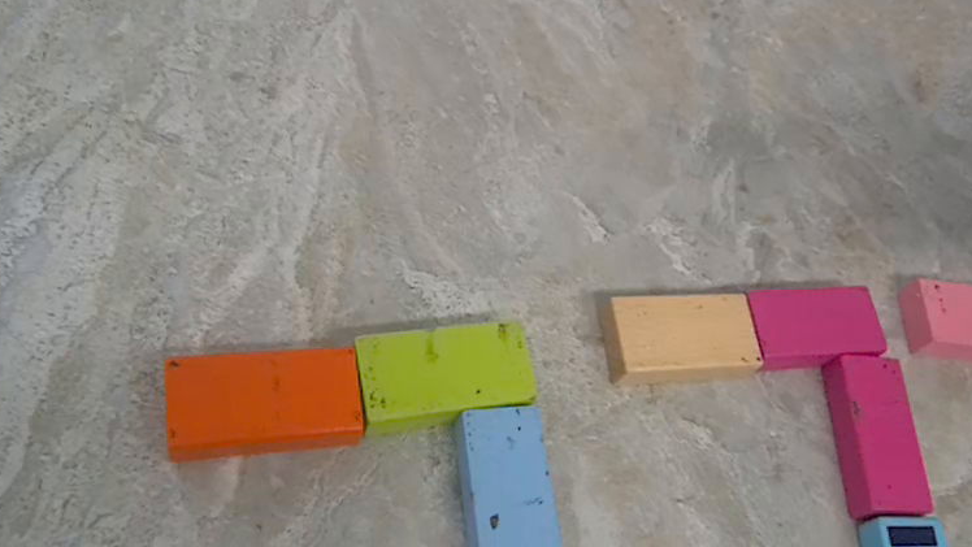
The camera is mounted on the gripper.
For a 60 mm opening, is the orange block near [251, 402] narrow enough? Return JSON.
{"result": true}
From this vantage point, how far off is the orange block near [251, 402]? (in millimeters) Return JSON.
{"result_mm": 282}
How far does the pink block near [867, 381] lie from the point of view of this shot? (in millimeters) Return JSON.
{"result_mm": 351}
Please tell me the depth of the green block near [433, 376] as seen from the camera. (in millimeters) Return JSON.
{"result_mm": 301}
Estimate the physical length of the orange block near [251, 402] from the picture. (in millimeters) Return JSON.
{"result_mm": 61}
